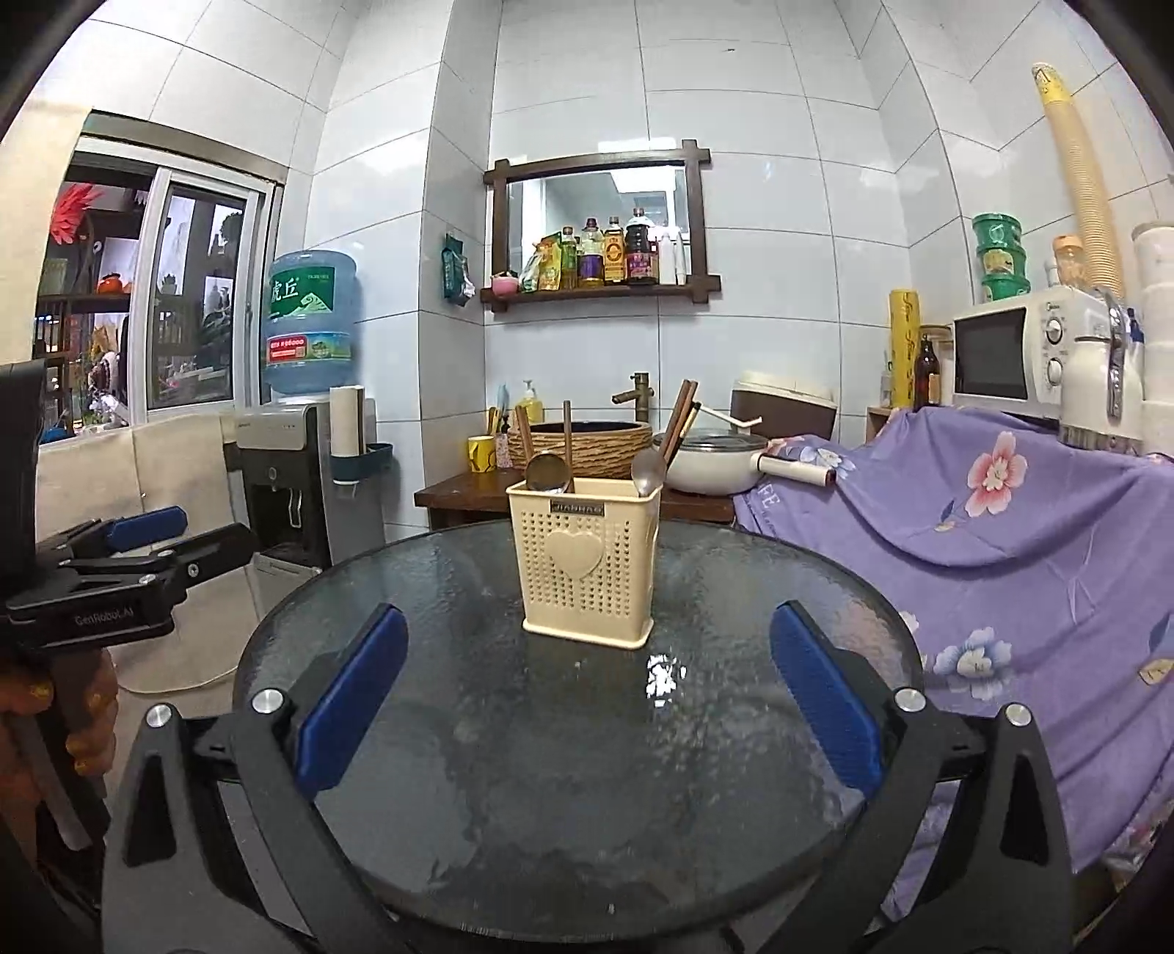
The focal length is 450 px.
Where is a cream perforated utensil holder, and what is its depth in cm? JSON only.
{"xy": [585, 548], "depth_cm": 42.5}
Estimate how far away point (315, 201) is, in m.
1.13
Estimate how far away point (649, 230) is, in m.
1.24
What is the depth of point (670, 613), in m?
0.50
